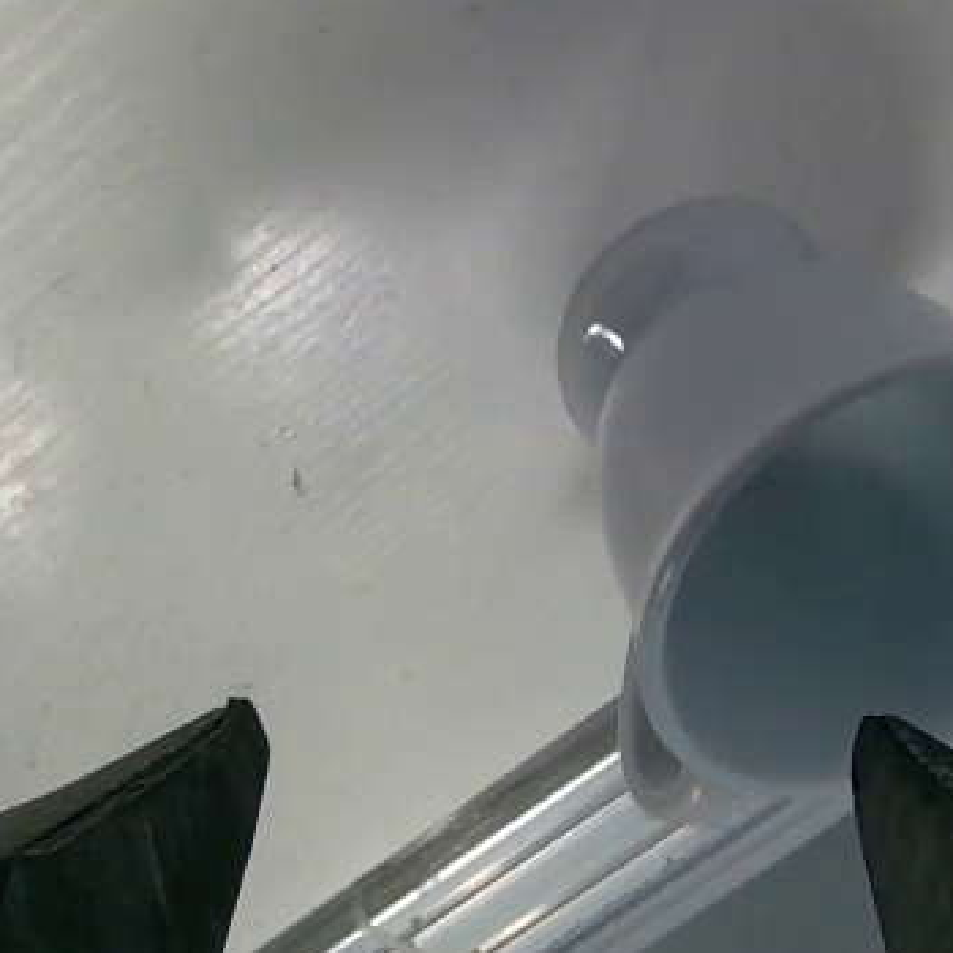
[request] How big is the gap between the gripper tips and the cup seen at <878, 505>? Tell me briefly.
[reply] Close to 89 mm.
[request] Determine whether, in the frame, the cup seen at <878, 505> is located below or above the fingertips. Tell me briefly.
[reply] The cup seen at <878, 505> appears above the fingertips in the frame.
